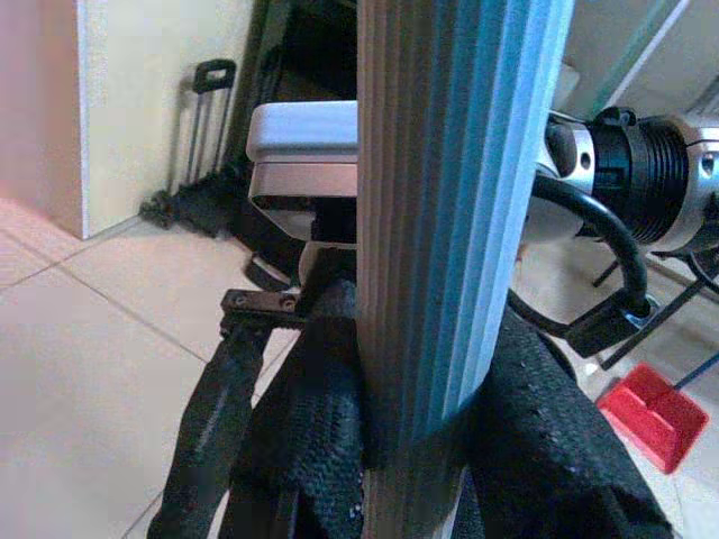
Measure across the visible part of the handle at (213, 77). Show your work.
Physical size ≈ 6.4 cm
Edges: (211, 61), (216, 89)
Size in pixels = √((216 - 211)² + (89 - 61)²) = 28 px
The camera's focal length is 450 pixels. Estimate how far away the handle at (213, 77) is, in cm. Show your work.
Depth = focal length × physical size / size in pixels = 450 × 6.4 / 28 = 102.9 cm
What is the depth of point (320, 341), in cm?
7.1
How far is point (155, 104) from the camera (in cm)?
100.8
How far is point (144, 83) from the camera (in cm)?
95.2
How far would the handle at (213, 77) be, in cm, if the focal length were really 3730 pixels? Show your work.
Depth = focal length × physical size / size in pixels = 3730 × 6.4 / 28 = 852.6 cm
